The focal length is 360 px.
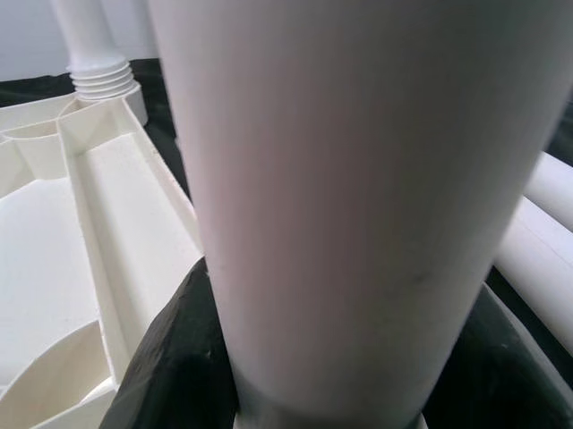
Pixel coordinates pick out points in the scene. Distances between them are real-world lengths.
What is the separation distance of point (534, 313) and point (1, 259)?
29.0cm

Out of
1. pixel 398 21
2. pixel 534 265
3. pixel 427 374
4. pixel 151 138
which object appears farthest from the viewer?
pixel 151 138

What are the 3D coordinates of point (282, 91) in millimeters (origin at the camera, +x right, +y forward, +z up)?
(-1, 41, 13)

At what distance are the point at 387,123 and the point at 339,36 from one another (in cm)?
1.1

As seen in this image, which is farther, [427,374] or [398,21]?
[427,374]

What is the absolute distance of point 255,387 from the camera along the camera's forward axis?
0.061m

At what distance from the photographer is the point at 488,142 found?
4.5 cm

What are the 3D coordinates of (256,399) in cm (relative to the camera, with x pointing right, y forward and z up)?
(-0.5, 6.2, -3.3)

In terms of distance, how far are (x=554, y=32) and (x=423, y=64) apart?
0.048ft

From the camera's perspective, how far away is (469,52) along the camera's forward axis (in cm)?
3.8

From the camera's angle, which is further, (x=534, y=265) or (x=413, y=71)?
(x=534, y=265)

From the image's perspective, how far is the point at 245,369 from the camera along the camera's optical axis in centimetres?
6.0

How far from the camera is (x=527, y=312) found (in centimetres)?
16.4

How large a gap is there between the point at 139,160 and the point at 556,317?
291 millimetres

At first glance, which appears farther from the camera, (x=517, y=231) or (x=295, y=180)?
(x=517, y=231)

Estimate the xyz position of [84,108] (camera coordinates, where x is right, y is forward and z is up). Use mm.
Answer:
(-168, 299, 83)

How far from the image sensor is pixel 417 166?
4.4cm

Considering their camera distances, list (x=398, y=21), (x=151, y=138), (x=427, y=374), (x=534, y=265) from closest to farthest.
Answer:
1. (x=398, y=21)
2. (x=427, y=374)
3. (x=534, y=265)
4. (x=151, y=138)

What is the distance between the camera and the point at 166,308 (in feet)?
0.213

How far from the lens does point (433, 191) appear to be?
0.047 meters

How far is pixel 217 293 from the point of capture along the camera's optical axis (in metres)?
0.060

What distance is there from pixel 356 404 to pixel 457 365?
0.018 m
